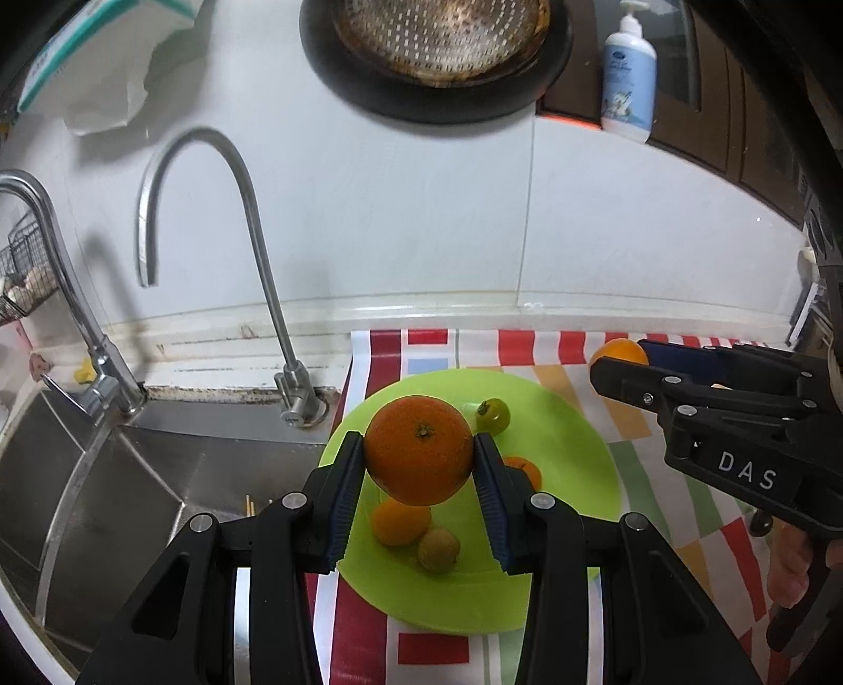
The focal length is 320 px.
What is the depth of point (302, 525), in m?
0.068
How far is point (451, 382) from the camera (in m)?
0.286
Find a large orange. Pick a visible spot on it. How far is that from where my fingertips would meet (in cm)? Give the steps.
Where the fingertips would meet: pixel (417, 442), depth ≈ 13.1 cm
Large orange: pixel (417, 441), depth ≈ 10.0 cm
Ahead = object depth − fingertip depth = 10.0 − 13.1 = -3.1 cm
Right of the fingertips ≈ 0.0 cm
Down from the fingertips ≈ -0.8 cm
Total distance = √(ahead² + right² + down²) = √((-3.1)² + 0.0² + (-0.8)²) = 3.2 cm
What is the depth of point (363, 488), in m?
0.213
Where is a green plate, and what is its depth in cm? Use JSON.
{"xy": [472, 600], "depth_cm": 14.8}
